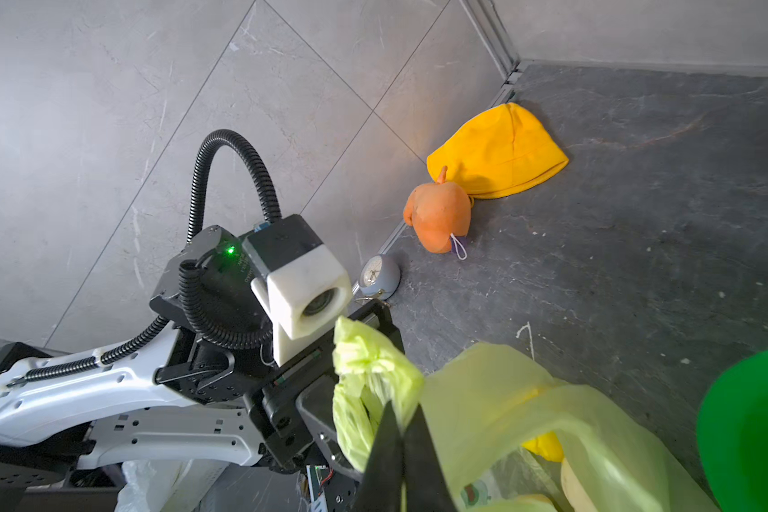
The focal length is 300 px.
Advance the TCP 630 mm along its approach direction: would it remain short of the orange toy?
No.

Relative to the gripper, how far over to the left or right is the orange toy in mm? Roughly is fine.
Right: 41 mm.

